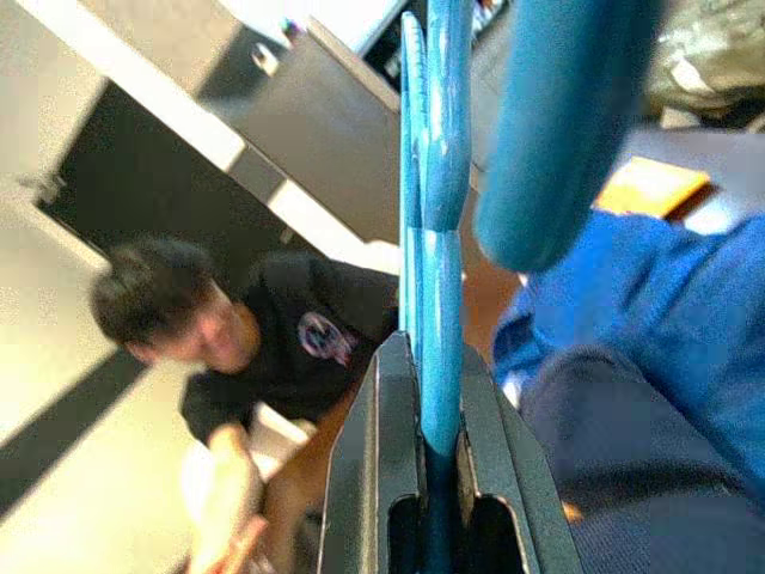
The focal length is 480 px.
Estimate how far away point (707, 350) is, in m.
0.184
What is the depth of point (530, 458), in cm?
7.1
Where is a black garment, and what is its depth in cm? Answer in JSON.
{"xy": [325, 311], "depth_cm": 88.8}
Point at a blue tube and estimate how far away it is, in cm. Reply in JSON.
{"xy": [580, 54], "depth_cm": 4.5}
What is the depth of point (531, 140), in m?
0.051
